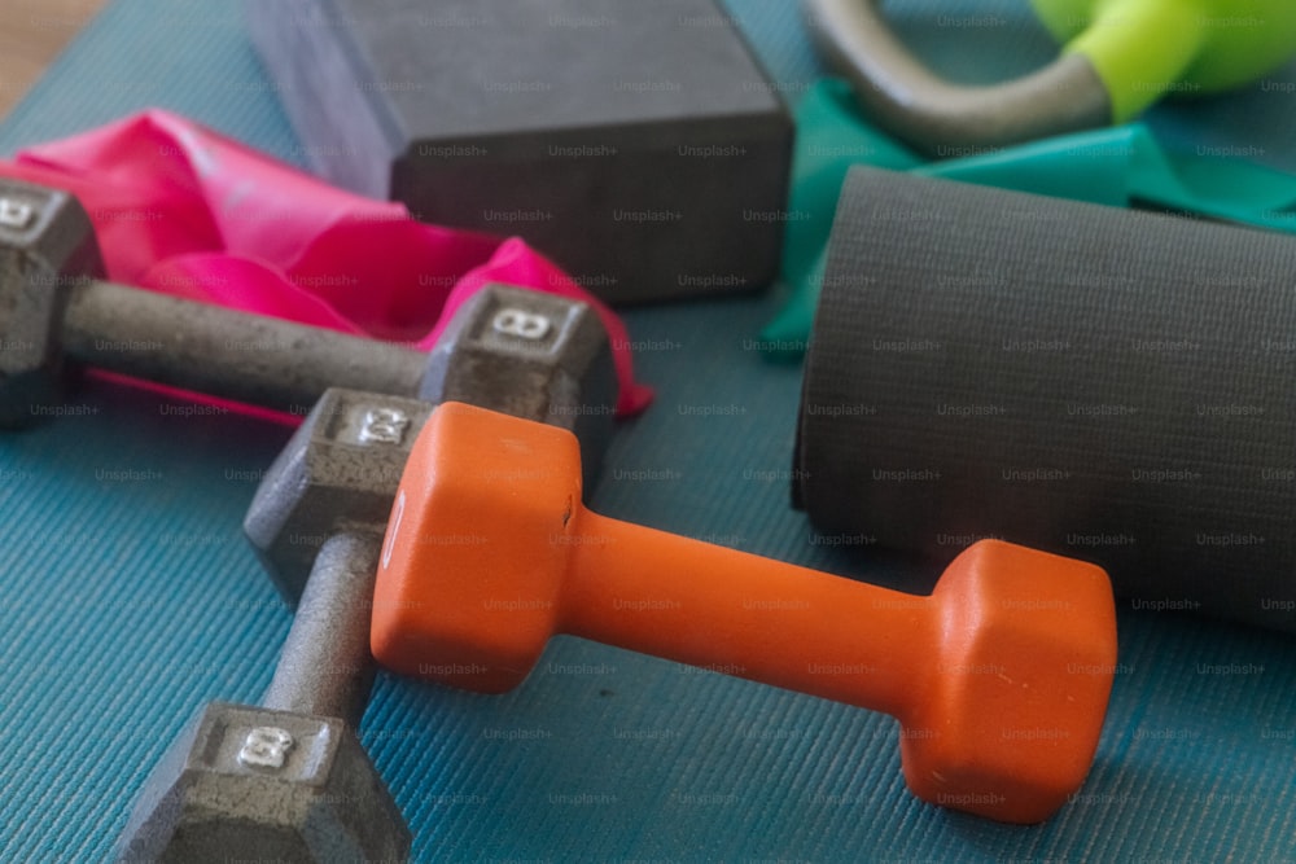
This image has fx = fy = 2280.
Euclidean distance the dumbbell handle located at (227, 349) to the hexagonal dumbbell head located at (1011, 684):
25.7cm
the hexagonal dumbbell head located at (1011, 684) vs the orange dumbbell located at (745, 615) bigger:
The orange dumbbell
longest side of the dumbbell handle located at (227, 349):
10.8cm
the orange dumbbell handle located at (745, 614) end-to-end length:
9.8cm
